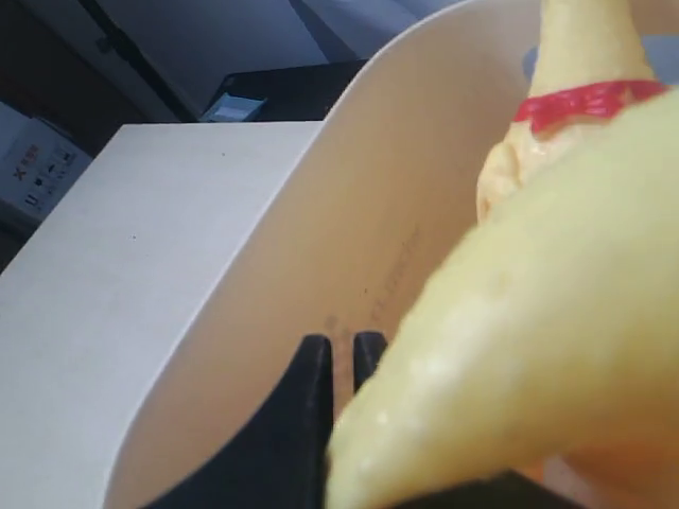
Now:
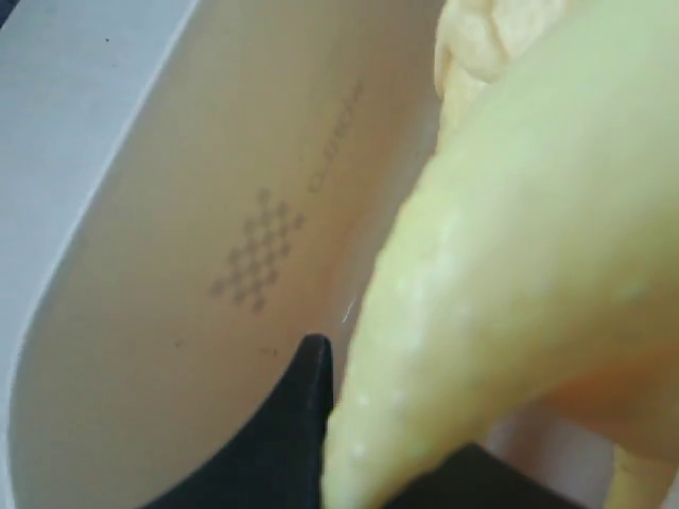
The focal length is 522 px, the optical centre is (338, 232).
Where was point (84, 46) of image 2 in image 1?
[100, 254]
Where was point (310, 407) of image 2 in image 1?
on the gripper
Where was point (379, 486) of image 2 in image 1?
on the gripper
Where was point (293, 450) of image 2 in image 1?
on the gripper
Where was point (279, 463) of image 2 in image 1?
on the gripper
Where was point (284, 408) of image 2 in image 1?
on the gripper
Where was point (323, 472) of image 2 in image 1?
on the gripper
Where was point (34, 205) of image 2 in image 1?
[35, 413]
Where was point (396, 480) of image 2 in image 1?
on the gripper
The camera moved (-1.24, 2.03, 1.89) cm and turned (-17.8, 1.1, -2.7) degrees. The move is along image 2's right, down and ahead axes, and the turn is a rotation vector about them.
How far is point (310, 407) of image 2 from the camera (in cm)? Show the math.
In image 1: it moves with the camera, so can't triangulate
Depth by eye ≈ 8.5 cm
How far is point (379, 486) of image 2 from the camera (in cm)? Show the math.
In image 1: it moves with the camera, so can't triangulate
Depth by eye ≈ 6.3 cm
